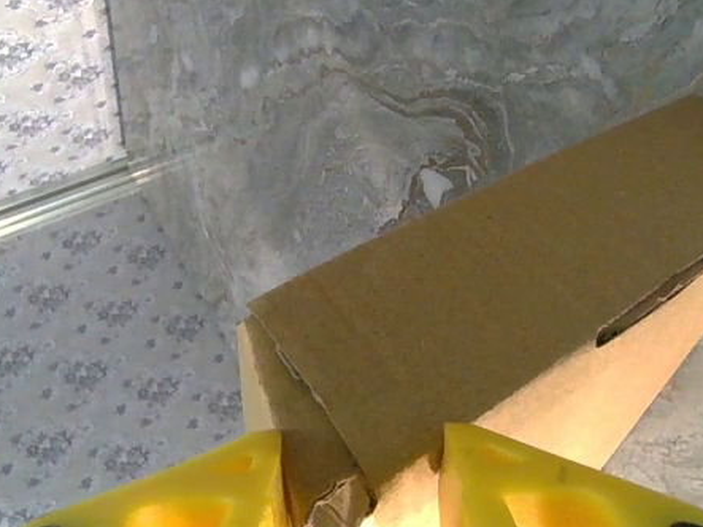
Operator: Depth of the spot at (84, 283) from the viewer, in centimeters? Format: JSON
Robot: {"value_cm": 81.3}
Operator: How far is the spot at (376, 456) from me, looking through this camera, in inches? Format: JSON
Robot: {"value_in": 3.5}
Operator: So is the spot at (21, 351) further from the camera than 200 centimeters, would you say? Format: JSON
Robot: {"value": false}
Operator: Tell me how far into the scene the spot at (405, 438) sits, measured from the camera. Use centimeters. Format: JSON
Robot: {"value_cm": 9.0}
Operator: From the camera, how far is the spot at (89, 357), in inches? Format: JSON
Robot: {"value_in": 30.4}
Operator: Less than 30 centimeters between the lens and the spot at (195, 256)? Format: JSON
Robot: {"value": false}
